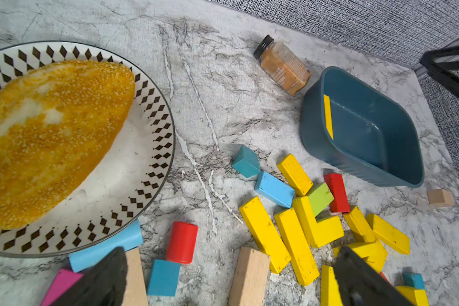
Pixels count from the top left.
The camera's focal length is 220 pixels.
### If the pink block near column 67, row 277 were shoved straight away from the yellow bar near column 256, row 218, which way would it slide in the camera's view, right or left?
left

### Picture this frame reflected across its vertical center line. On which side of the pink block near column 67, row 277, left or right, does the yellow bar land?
left

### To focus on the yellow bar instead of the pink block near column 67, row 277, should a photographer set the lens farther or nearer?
farther

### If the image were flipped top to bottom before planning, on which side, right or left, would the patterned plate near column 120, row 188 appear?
left

